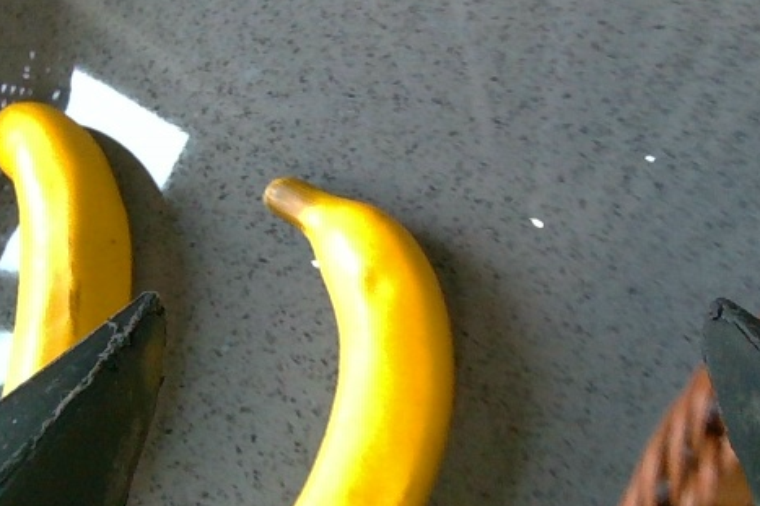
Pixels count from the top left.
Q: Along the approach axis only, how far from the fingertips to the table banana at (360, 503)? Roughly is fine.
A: About 0.05 m
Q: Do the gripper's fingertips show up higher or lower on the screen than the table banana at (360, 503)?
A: Higher
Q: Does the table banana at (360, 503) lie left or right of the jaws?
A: Left
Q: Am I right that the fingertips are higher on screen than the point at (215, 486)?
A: Yes
